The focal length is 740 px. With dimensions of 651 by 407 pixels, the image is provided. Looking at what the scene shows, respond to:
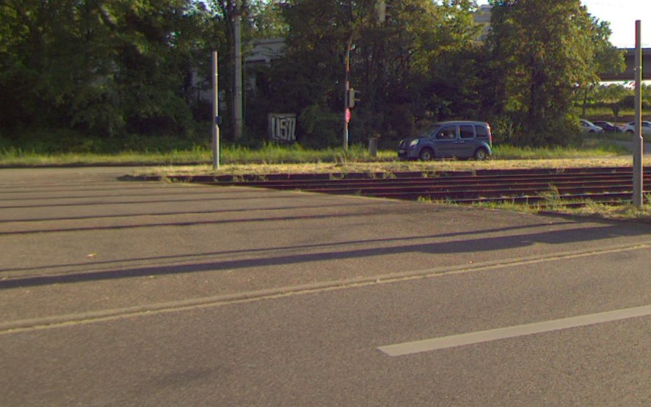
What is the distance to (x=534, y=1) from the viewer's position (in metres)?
45.3

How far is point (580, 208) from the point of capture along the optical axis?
12.2 metres

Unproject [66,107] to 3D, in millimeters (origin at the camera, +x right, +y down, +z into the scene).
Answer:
(-11072, -4107, 34495)

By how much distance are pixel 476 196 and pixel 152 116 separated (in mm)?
29961

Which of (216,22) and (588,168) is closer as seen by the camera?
(588,168)

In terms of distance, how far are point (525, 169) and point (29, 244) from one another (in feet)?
54.2

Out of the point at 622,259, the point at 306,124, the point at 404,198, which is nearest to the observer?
the point at 622,259

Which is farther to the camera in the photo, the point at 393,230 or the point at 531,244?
the point at 393,230

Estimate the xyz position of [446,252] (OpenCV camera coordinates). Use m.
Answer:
(1.49, 0.57, 8.99)

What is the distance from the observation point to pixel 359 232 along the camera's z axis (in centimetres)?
1033

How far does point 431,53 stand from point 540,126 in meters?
10.0

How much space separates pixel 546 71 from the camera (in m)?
44.6

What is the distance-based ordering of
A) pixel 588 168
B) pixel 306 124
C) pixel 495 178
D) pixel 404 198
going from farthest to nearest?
1. pixel 306 124
2. pixel 588 168
3. pixel 495 178
4. pixel 404 198

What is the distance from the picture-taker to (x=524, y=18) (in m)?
43.6

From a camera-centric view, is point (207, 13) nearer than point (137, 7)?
No

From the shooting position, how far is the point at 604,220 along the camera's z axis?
37.3 ft

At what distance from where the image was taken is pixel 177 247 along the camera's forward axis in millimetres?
9288

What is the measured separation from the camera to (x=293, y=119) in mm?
41171

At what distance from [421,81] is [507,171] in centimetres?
2167

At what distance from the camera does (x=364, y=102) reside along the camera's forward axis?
142 feet

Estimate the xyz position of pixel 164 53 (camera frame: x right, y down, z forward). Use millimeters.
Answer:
(-7767, -7145, 37737)

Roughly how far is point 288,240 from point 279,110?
30308 mm

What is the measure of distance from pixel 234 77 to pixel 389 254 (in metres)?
30.9
